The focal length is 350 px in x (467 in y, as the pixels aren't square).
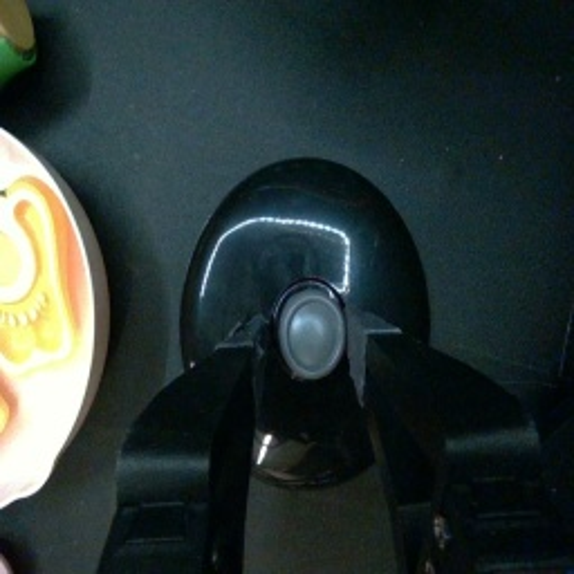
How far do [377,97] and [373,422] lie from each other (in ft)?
0.357

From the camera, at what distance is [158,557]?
6.4 centimetres

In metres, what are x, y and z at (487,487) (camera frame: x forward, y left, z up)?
(0.071, -0.040, -0.031)

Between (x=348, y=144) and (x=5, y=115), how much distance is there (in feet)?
0.514

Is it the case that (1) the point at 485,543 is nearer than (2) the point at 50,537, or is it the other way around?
(1) the point at 485,543

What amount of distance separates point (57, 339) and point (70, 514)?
0.068m

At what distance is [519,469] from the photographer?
71 millimetres

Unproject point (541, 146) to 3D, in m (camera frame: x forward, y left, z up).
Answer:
(0.163, -0.118, 0.048)

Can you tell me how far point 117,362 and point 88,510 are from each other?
2.16 inches

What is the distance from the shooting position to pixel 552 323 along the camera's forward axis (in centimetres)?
16.4

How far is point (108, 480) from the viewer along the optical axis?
0.541ft

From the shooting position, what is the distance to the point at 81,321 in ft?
0.482

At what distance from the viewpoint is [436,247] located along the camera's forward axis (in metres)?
0.162

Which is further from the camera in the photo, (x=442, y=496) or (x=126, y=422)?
(x=126, y=422)

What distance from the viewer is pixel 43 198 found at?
0.137 m

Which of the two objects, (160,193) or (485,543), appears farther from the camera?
(160,193)

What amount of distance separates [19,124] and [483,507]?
20.5 centimetres

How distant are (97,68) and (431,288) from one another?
0.172 metres

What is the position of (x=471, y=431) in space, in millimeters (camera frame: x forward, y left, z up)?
(71, -37, -22)

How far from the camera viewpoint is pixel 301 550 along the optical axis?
168 mm

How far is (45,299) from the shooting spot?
0.464ft
